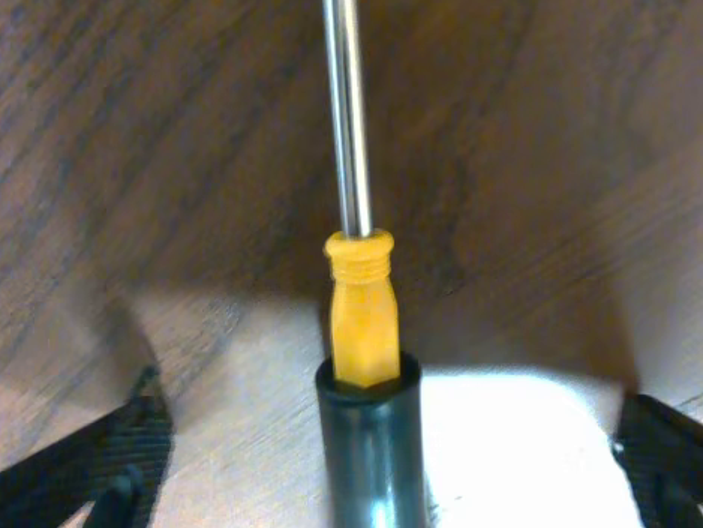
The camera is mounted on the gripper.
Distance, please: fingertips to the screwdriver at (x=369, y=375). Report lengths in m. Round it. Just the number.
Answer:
0.03
